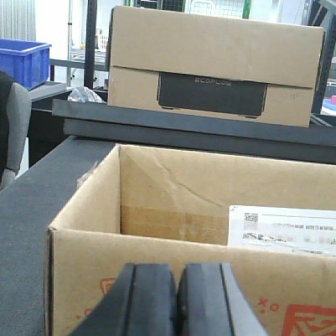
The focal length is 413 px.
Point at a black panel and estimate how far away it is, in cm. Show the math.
Position in the image: (213, 95)
Edges: (159, 89), (264, 100)
Span in the image = √((264 - 159)² + (100 - 89)²) = 106 px
Actual span ≈ 24.2 cm
Depth = focal length · actual span / span in the image = 413 · 24.2 / 106 = 94.3 cm
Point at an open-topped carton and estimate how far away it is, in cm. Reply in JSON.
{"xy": [78, 266], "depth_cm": 19.8}
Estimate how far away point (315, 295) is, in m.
0.201
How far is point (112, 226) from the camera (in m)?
0.336
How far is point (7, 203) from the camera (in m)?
0.579
